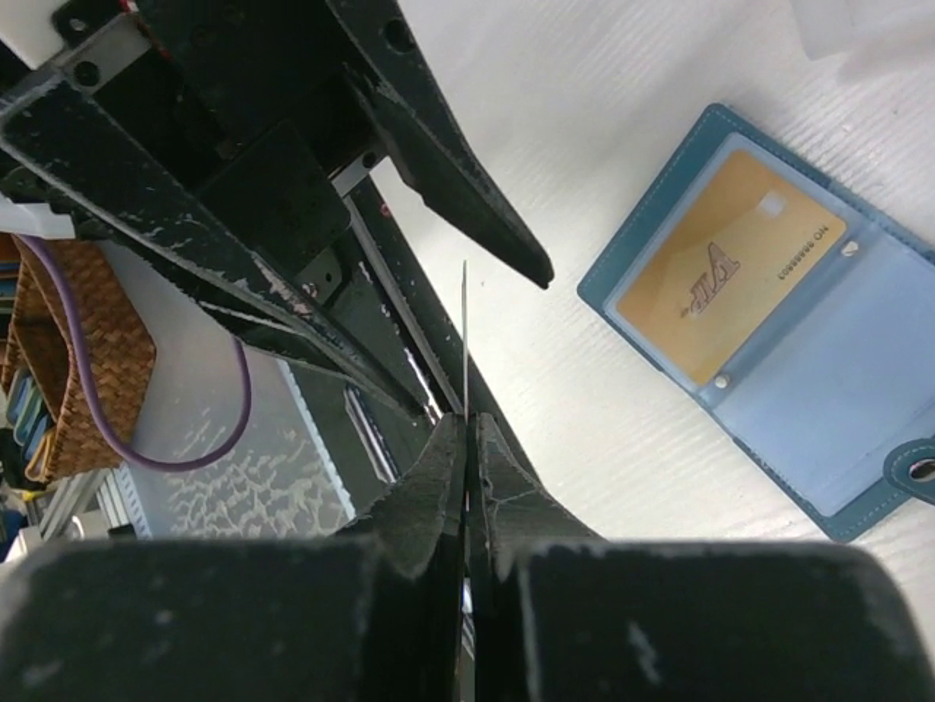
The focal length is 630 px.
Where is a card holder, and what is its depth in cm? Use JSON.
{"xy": [861, 364], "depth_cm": 23.7}
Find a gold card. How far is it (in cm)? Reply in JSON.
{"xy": [753, 234], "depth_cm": 25.3}
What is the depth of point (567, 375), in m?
0.33
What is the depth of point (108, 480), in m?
0.77
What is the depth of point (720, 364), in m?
0.27
